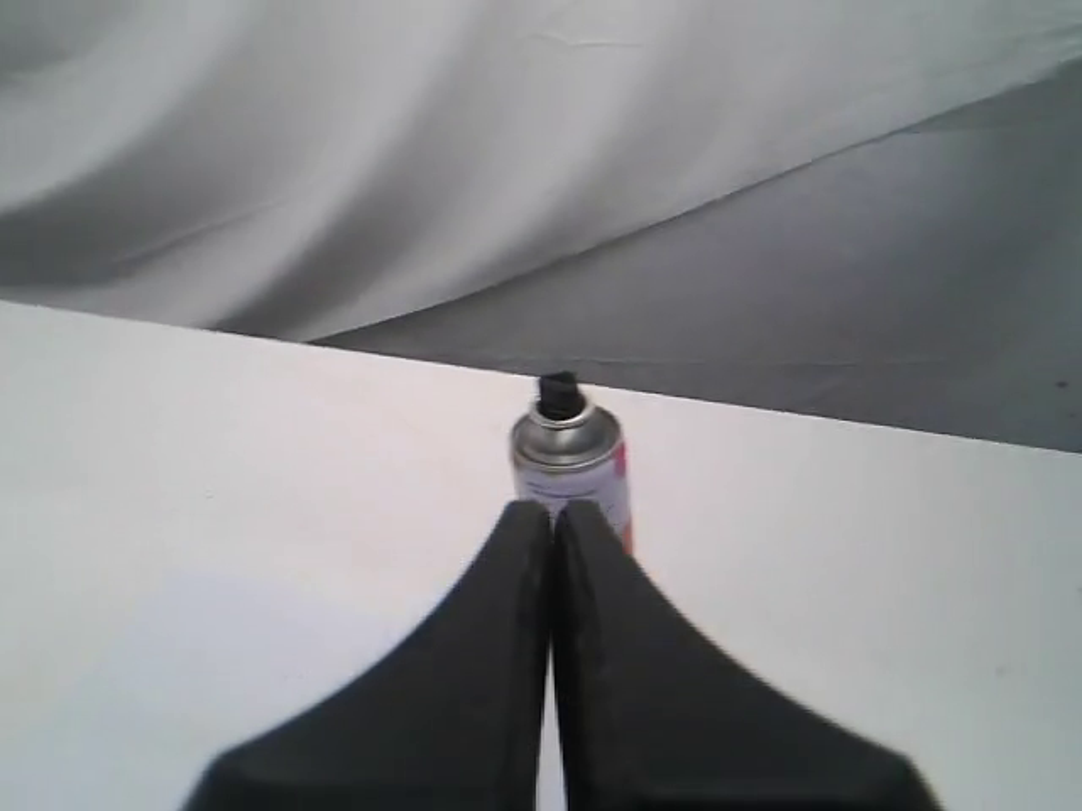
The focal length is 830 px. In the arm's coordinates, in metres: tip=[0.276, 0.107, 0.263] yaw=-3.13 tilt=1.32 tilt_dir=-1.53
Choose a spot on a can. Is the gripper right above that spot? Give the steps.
Can: at (572, 473)
Spot straight below the gripper: below the image
Error right in the image ≈ 0.000 m
Error up in the image ≈ 0.216 m
Image right, in the arm's axes = (cos(yaw), sin(yaw)) = (cos(-3.13), sin(-3.13)) = (-1.000, -0.012)
Image up, in the arm's axes = (-sin(yaw), cos(yaw)) = (0.012, -1.000)
Move = error right * image right + error up * image up = 0.000 * (-1.000, -0.012) + 0.216 * (0.012, -1.000) = (0.003, -0.216) m
Goal = tip + move = (0.276, 0.107) + (0.003, -0.216) = (0.279, -0.109) m
Distance to move = sqrt(0.003^2 + (-0.216)^2) = 0.216 m
Lined up (within 0.02 m)? 0.216 >= 0.02, so no
